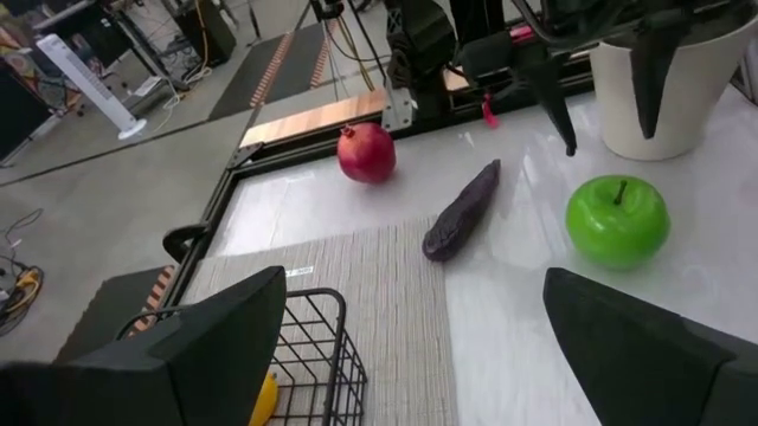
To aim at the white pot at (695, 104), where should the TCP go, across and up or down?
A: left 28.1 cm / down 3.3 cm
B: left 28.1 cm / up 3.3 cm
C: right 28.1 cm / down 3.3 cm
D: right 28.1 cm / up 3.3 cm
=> D: right 28.1 cm / up 3.3 cm
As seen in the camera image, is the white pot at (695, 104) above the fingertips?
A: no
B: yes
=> B: yes
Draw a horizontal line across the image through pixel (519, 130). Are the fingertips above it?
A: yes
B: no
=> B: no
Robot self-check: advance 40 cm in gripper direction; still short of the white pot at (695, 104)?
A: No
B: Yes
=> A: No
